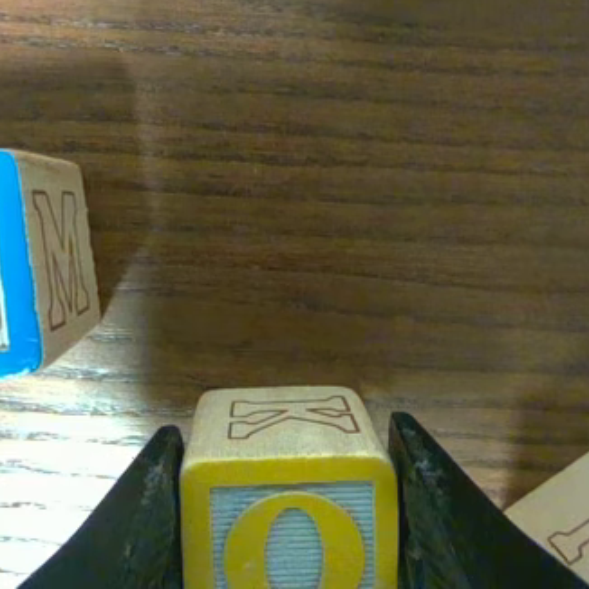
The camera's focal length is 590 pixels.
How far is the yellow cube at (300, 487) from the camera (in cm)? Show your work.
Actual span ≈ 2.8 cm
Edges: (181, 487), (396, 487)
Span in pixels = 396 - 181 = 215 px
Distance from the camera = focal length × actual span / span in pixels = 590 × 2.8 / 215 = 7.7 cm
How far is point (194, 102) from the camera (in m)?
0.105
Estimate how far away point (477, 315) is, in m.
0.110
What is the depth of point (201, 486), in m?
0.076
